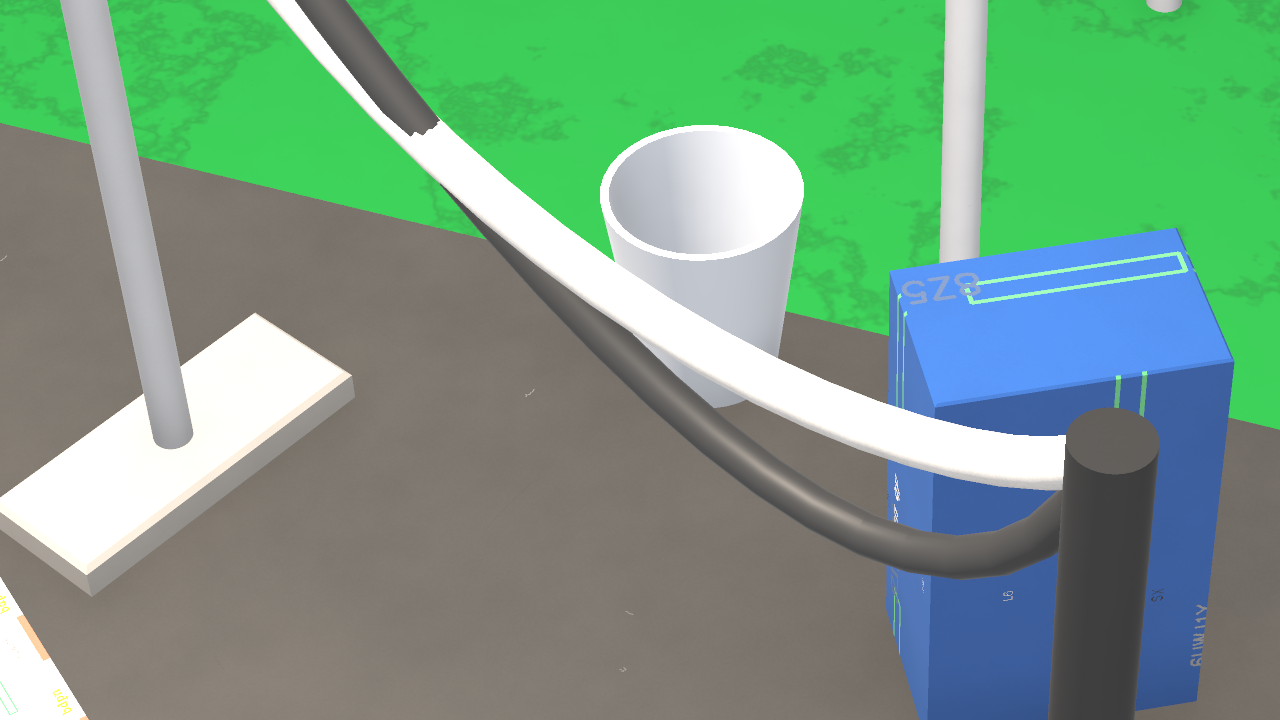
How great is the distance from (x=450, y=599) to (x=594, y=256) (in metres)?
0.246

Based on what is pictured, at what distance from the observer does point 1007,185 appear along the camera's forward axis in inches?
96.68

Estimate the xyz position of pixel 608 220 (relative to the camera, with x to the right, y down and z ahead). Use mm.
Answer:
(-11, -47, 1126)

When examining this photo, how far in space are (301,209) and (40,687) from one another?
24.4 centimetres

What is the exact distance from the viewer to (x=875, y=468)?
1.148 meters

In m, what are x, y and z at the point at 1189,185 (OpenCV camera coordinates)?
(0.407, -0.129, 2.446)

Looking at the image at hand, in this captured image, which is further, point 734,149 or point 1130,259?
point 734,149

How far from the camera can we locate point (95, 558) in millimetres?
1114

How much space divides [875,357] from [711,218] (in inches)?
3.06

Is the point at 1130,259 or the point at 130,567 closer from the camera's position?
the point at 1130,259

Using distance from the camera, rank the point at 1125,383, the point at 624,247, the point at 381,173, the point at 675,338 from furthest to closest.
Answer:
the point at 381,173, the point at 624,247, the point at 1125,383, the point at 675,338

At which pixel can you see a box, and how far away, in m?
(1036, 379), 0.957 m

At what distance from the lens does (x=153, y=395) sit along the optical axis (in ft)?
3.713

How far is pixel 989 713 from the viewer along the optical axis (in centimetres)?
105.3

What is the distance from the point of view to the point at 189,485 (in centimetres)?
113.7

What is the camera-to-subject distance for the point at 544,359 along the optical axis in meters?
1.195

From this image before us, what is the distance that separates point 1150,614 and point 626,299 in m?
0.236

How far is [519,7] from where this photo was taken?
263.5 cm
